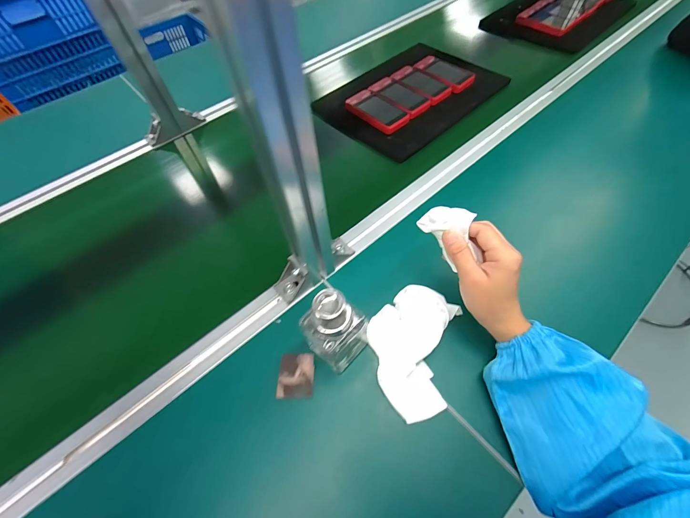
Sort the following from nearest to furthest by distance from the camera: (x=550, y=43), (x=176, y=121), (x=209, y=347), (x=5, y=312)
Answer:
1. (x=209, y=347)
2. (x=5, y=312)
3. (x=176, y=121)
4. (x=550, y=43)

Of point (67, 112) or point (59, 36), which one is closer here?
point (67, 112)

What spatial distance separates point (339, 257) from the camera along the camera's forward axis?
0.426 metres

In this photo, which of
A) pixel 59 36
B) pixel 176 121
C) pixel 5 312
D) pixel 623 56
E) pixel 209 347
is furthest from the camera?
pixel 59 36

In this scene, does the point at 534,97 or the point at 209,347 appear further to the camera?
the point at 534,97

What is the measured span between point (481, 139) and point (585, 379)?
421 mm

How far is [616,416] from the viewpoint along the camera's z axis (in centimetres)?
26.4

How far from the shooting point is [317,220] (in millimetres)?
322

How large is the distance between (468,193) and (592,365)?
1.146ft

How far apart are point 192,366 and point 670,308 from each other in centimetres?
149.0

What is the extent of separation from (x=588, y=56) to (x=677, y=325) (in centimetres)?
97.1

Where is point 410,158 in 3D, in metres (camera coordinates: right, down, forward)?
(0.113, -0.175, 0.539)

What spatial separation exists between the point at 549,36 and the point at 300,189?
2.728 feet

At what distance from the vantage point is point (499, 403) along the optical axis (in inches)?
12.21

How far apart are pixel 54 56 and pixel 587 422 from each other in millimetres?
1675

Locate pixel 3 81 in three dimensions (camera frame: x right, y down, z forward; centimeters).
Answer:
(-111.4, -57.8, 101.1)

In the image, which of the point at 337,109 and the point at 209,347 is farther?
the point at 337,109

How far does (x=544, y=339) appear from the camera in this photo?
30.2cm

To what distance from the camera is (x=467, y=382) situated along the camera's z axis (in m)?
0.365

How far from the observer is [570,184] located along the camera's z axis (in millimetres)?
527

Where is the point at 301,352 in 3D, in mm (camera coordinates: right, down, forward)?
(-50, 109, 360)

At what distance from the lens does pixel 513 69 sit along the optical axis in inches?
26.46

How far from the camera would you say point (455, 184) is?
54.6 cm
